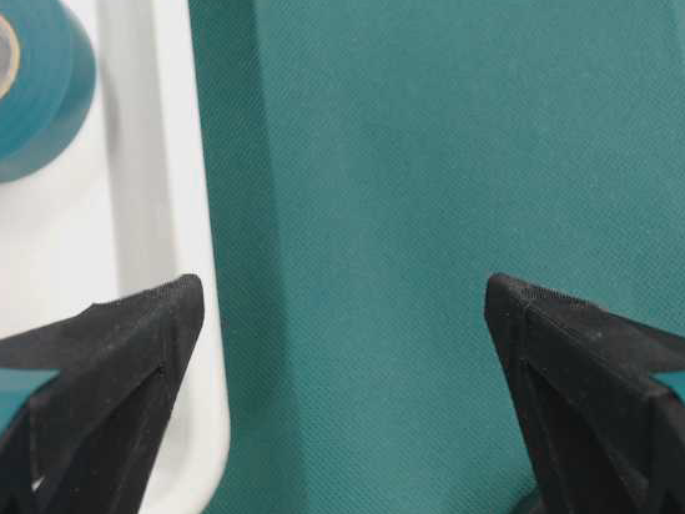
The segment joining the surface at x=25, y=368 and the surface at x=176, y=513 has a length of four inches.
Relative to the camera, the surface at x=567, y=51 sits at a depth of ten inches.
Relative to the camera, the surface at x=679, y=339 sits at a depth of five inches.
